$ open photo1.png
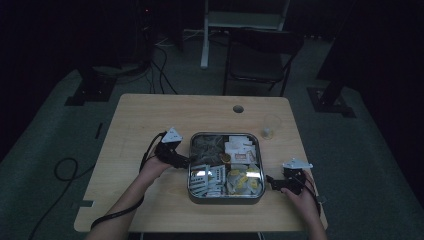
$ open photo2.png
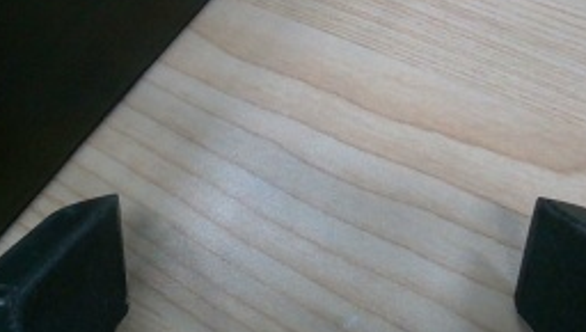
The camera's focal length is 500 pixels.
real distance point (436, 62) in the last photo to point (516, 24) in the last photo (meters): 0.028
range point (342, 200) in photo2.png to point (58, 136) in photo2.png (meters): 0.065
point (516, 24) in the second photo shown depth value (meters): 0.144
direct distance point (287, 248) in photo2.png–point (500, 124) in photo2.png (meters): 0.062
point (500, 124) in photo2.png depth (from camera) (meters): 0.126
